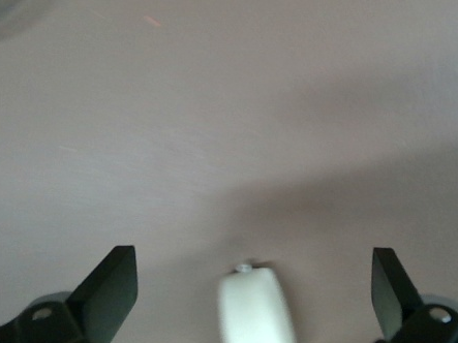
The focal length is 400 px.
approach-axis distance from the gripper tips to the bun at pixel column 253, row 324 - 63 millimetres
